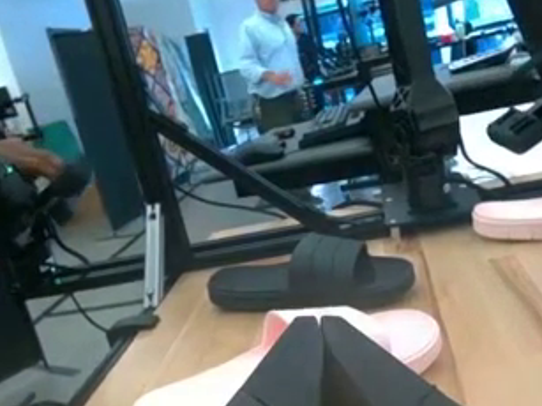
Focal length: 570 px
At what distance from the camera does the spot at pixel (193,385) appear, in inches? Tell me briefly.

The spot at pixel (193,385) is at a depth of 17 in.

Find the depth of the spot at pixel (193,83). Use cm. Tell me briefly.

Measured from the camera, the spot at pixel (193,83) is 468 cm away.

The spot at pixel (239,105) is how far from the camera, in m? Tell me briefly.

The spot at pixel (239,105) lies at roughly 4.70 m from the camera.

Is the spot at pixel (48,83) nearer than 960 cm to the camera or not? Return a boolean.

true

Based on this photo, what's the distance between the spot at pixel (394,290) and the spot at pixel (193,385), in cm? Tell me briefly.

The distance from the spot at pixel (394,290) to the spot at pixel (193,385) is 22 cm.

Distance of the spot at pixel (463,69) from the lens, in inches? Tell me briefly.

The spot at pixel (463,69) sits 44 in from the camera.

